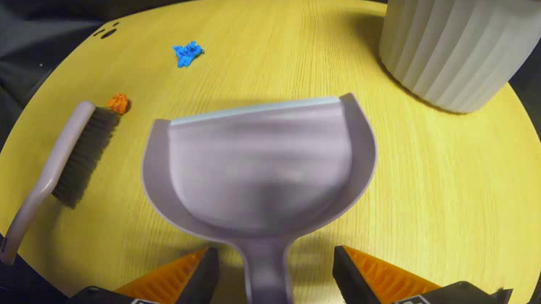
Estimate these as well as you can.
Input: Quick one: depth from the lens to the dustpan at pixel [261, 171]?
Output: ~20.6cm
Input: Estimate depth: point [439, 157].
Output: ~20.1cm
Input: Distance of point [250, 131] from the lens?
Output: ~21.9cm
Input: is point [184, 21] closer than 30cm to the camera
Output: nope
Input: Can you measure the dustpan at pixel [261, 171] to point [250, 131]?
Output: ~4.5cm
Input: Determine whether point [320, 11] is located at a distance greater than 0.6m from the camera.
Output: nope
